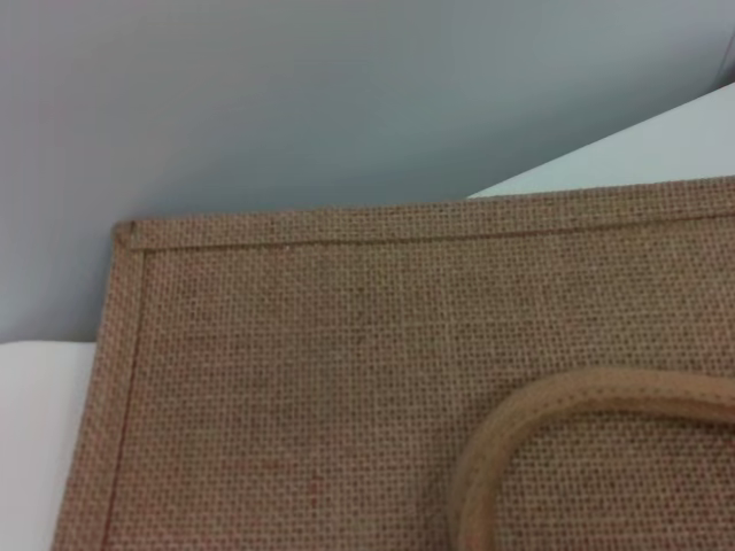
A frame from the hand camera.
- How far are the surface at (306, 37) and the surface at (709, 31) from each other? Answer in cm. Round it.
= 19
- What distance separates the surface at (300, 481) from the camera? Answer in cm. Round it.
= 21
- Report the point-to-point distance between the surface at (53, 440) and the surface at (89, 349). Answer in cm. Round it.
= 4
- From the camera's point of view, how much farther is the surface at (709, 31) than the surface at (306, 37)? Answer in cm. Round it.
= 8
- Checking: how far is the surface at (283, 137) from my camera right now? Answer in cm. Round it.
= 25
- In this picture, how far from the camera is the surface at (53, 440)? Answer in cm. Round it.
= 24
